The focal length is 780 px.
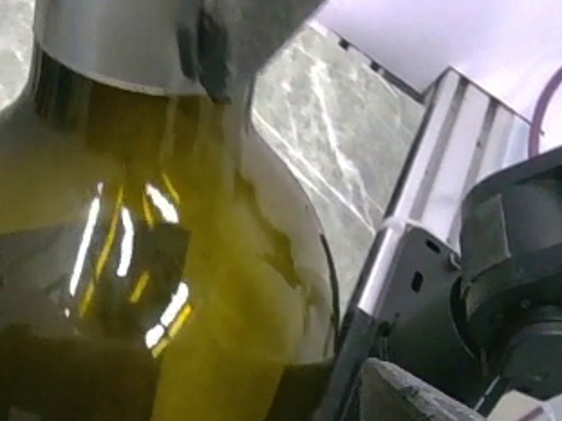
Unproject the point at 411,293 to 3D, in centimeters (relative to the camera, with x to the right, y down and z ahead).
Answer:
(7.4, 5.0, 47.1)

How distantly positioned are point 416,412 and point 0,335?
2.50 inches

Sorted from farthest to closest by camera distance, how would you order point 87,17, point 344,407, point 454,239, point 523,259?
point 454,239, point 344,407, point 523,259, point 87,17

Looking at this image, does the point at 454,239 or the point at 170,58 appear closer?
the point at 170,58

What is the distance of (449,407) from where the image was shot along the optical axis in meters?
0.12

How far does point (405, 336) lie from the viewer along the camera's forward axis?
412 millimetres

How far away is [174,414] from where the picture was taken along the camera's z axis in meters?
0.10

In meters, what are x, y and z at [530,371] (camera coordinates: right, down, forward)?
(0.104, 0.069, 0.343)

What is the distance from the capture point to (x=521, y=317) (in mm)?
332

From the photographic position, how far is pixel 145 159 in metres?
0.09

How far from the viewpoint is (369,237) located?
0.49 metres

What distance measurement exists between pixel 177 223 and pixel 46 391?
27 mm

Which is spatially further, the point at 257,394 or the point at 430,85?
the point at 430,85

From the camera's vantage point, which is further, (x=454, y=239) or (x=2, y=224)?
(x=454, y=239)

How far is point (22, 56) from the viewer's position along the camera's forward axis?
0.43 metres

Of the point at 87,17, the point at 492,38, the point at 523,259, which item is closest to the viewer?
the point at 87,17

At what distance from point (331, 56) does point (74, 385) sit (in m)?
0.51

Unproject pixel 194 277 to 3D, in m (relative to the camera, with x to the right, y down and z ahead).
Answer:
(-0.011, 0.008, 0.097)

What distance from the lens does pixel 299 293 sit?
0.357ft

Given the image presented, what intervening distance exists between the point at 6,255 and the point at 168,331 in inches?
0.89

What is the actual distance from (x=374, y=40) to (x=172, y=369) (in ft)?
1.90

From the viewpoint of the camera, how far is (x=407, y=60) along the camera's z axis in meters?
0.66

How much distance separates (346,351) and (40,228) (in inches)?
13.84
